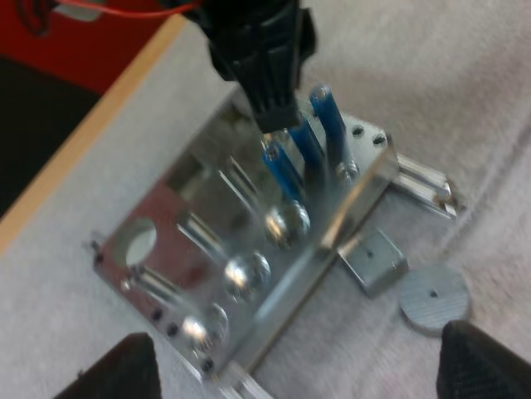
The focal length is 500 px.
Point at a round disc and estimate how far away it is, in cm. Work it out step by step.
Position in the image: (434, 293)
Edges: (403, 311), (467, 286)
Size in the image = √((467 − 403)² + (311 − 286)²) = 69 px
Physical size ≈ 4.8 cm
Depth = focal length × physical size / size in the image = 500 × 4.8 / 69 = 34.8 cm
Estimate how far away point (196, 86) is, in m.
0.64
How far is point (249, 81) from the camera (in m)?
0.23
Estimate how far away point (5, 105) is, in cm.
91.2
